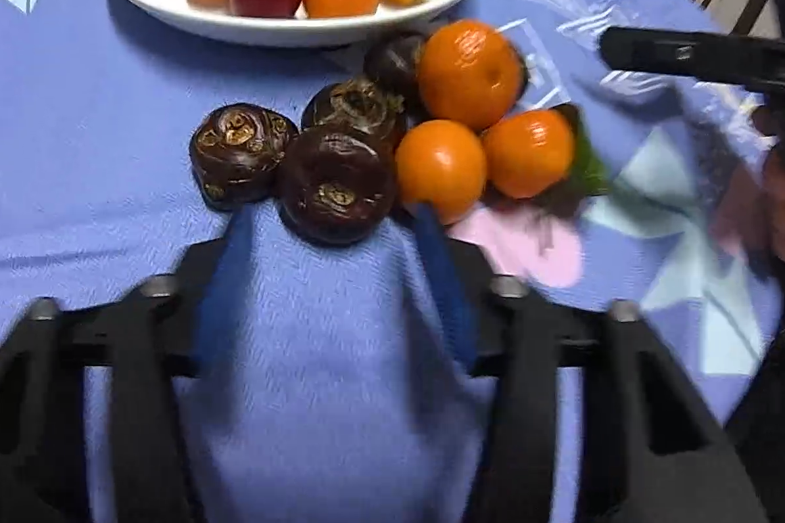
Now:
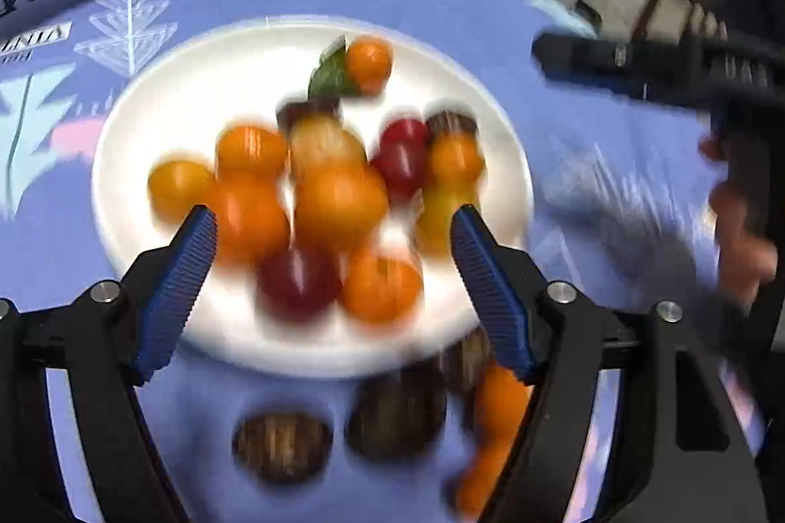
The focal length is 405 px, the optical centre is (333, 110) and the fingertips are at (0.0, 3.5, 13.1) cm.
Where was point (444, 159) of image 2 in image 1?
out of view
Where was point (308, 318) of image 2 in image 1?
[273, 5]
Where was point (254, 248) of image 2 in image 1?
out of view
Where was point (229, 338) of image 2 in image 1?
[209, 20]
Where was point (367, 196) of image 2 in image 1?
out of view
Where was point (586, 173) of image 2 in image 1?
out of view
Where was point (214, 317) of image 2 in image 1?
[198, 17]
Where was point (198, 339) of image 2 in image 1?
[185, 25]
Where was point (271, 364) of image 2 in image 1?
[243, 34]
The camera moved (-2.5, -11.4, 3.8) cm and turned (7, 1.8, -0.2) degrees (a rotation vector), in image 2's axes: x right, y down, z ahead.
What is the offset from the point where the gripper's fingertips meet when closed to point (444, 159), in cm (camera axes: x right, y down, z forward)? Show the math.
Match in image 1: out of view, so can't triangulate
Depth ≈ 22.3 cm
Right of the camera ≈ 6.3 cm
Down from the camera ≈ 2.8 cm
Offset = (right, down, depth) − fingertips = (6.3, 2.8, 22.3) − (0.0, 3.5, 13.1) = (6.3, -0.7, 9.2) cm
Would closing now pinch that exact spot? no
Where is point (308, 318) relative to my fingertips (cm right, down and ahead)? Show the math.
Match in image 1: (273, 5)
Lens distortion: too large to triangulate
Depth ≈ 15.2 cm
Right of the camera ≈ -1.0 cm
Down from the camera ≈ 8.6 cm
Offset = (right, down, depth) − fingertips = (-1.0, 8.6, 15.2) − (0.0, 3.5, 13.1) = (-1.0, 5.1, 2.1) cm
Would closing now pinch that exact spot? no
